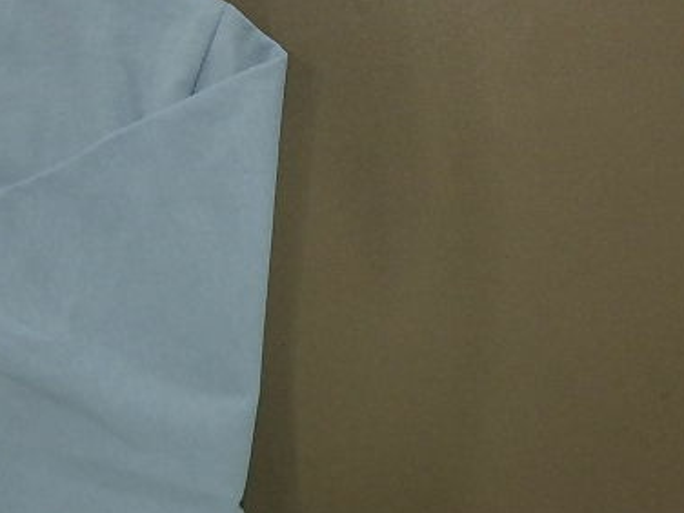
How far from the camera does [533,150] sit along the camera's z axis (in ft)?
0.986

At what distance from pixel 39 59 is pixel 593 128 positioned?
0.203 m

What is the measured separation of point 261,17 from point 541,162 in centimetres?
11.5

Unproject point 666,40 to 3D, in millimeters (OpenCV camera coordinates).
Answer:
(117, -78, 300)

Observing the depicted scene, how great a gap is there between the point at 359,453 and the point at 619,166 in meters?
0.138

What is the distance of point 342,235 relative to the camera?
0.992 feet

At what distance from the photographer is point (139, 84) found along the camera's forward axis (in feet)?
0.996

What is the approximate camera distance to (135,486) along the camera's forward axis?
0.293 meters

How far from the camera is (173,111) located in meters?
0.297

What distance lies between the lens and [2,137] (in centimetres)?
30.7

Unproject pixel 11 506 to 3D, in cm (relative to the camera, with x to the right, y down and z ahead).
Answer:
(-11.4, 8.6, 29.5)

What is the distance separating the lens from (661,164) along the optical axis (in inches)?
11.74

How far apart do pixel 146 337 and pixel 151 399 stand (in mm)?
21

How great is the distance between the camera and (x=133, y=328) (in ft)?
0.975

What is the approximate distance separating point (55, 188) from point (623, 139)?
0.668 feet

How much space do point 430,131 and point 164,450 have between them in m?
0.146

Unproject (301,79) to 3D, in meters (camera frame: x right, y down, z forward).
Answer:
(-0.015, -0.065, 0.306)

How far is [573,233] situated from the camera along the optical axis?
0.979 feet
